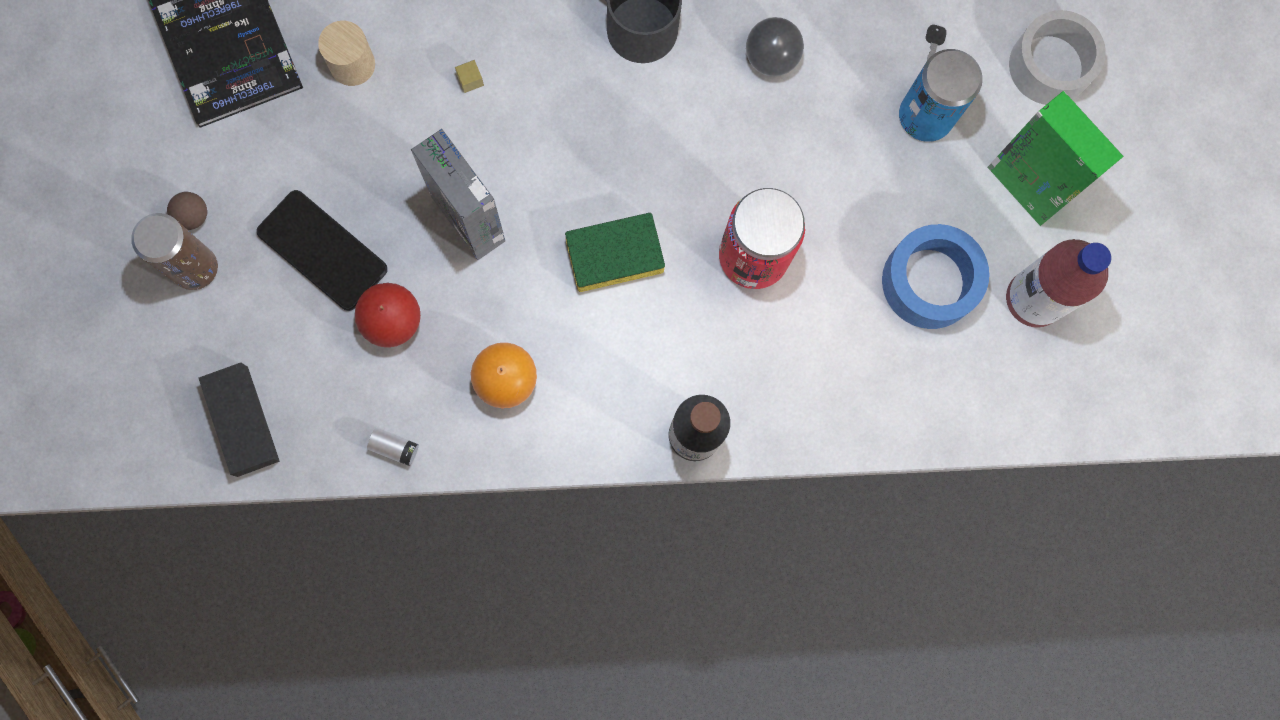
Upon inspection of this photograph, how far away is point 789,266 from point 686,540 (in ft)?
3.047

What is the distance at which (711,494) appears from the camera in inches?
92.23

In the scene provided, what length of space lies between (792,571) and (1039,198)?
102.6 cm

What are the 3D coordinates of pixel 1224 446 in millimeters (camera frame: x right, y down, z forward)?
(660, 98, 1485)

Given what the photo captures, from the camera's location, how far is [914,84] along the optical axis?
4.806 ft

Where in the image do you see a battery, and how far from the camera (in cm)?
(392, 446), 143.2 cm

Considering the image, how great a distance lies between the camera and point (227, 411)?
143.0 centimetres

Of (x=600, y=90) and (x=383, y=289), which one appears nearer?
(x=383, y=289)

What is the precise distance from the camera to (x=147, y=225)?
1.356 meters

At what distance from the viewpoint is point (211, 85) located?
1512mm

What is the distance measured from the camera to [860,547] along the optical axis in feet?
7.657

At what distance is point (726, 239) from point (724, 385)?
0.172 metres

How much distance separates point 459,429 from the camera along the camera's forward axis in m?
1.463

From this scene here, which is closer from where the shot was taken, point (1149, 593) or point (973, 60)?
point (973, 60)

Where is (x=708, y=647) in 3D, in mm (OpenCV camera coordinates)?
(120, 502, 2296)

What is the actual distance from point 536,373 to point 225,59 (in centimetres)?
52.0

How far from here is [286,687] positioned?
226.3 cm

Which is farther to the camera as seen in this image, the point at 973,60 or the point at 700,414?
the point at 973,60
